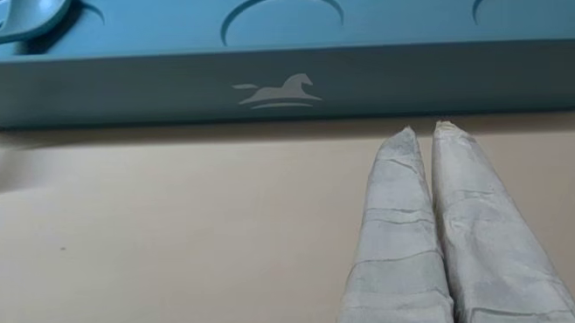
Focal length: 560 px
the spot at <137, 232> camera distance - 0.279m
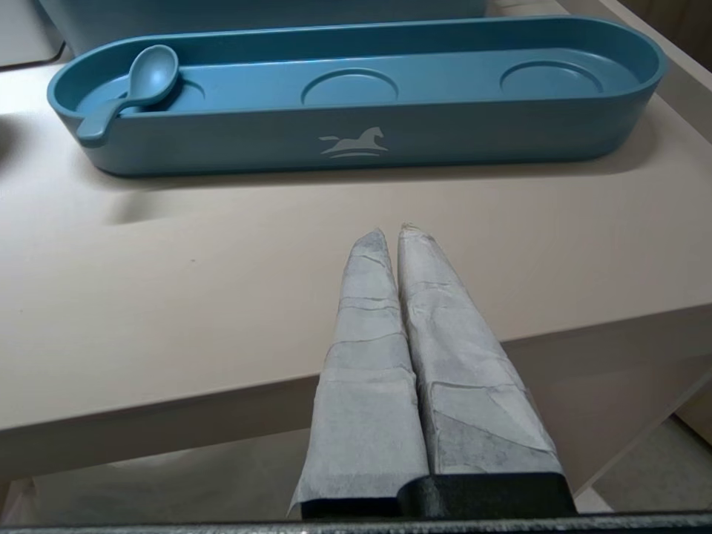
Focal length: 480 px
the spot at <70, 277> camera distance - 0.281m
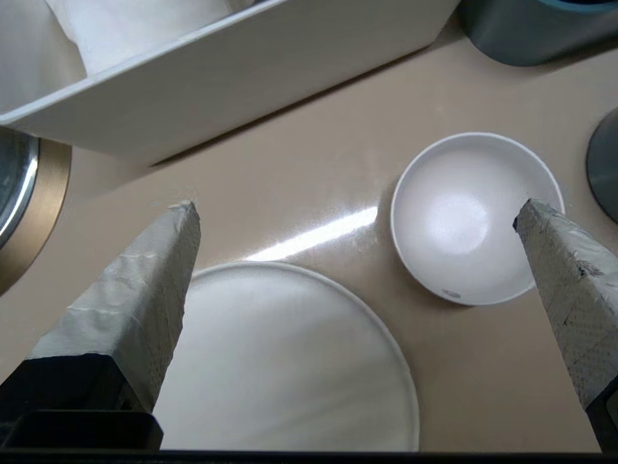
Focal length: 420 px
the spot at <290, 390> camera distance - 0.364m
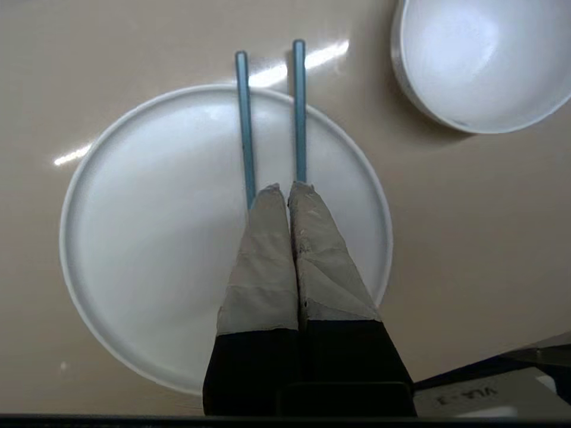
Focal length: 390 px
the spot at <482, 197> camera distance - 0.353m
